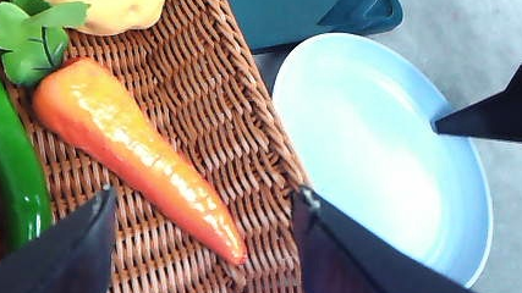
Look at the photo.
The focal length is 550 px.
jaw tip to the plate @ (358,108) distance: 33 cm
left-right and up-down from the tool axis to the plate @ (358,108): right by 12 cm, down by 9 cm
